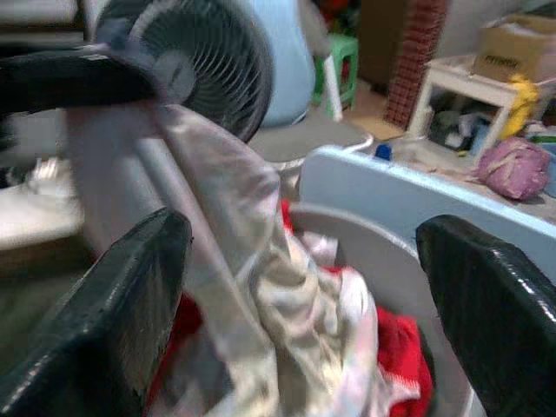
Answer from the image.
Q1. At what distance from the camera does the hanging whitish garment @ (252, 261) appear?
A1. 10.6 inches.

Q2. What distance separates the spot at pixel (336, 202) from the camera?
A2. 19.6 inches.

